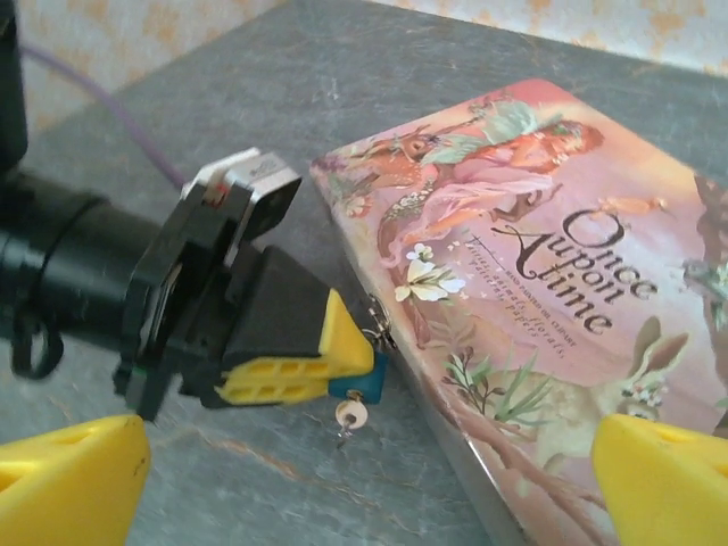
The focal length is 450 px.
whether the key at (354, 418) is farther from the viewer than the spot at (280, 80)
No.

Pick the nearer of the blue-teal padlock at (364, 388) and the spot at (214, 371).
spot at (214, 371)

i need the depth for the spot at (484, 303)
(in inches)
7.9

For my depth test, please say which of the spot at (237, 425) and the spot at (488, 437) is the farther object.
spot at (237, 425)

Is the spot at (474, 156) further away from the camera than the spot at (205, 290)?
Yes.

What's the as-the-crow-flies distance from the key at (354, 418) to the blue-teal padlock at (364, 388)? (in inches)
0.7

